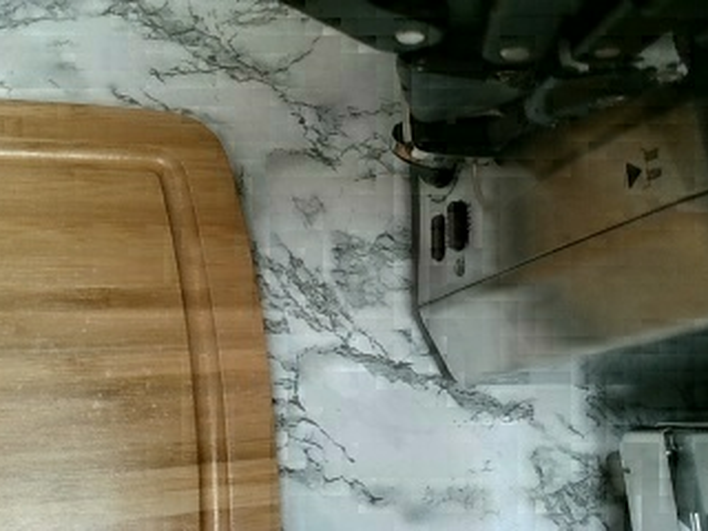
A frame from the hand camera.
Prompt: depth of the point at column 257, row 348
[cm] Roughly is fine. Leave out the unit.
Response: 24

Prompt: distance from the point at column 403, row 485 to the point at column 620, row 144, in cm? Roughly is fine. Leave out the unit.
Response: 16

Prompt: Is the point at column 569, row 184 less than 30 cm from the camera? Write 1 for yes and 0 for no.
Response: 1

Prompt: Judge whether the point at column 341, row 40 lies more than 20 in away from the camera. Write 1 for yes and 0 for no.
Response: 0

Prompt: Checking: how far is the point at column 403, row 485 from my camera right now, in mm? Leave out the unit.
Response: 259

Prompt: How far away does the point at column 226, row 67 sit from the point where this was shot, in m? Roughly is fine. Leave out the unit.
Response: 0.27

